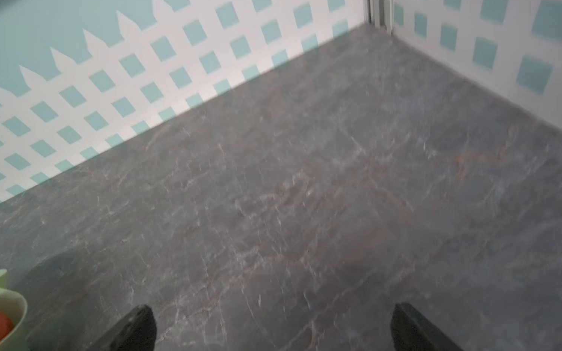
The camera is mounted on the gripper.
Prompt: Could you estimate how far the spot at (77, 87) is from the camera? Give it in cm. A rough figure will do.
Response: Maybe 42 cm.

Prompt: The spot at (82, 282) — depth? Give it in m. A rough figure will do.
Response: 0.27 m from the camera.

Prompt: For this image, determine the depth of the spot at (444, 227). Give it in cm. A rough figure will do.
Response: Close to 18 cm.

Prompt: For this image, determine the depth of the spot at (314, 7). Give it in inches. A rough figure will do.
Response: 17 in, roughly.

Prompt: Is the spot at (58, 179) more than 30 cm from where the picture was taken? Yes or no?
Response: Yes.

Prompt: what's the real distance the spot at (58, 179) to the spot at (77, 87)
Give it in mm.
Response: approx 162 mm

